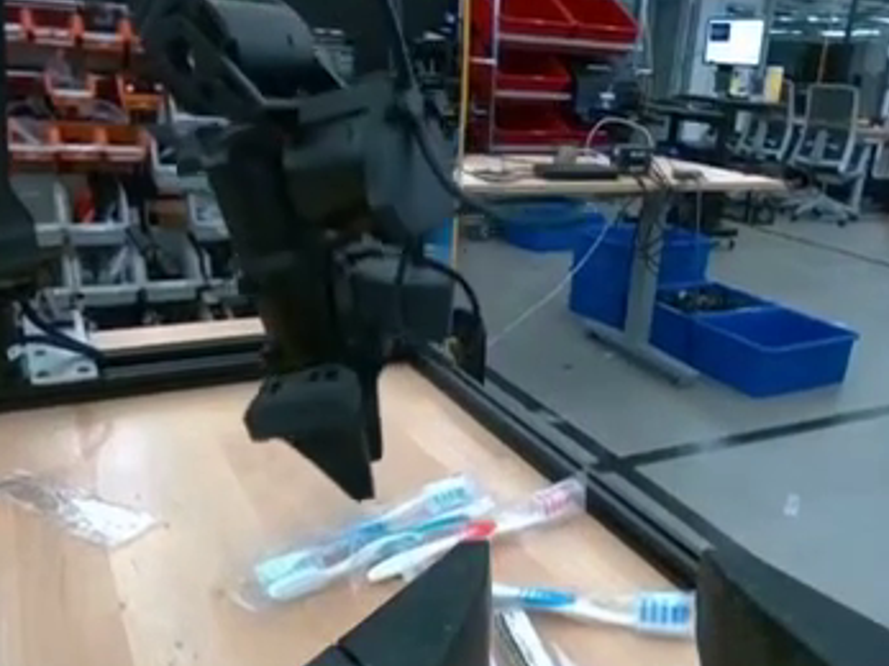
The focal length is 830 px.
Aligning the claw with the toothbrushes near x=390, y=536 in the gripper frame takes 8.5 cm left and 18.9 cm down.
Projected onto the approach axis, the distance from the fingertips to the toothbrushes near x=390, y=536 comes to 36.8 cm.
